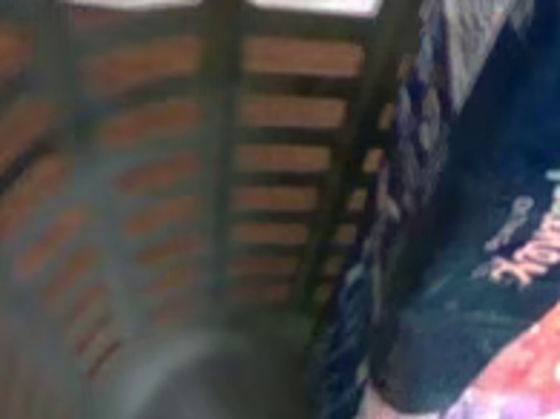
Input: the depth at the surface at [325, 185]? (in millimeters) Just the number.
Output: 271
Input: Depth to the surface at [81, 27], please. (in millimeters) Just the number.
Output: 196
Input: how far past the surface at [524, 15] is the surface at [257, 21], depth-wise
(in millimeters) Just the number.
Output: 83
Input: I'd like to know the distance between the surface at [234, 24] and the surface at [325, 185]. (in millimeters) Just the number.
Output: 77
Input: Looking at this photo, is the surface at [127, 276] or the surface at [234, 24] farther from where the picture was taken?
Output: surface at [127, 276]
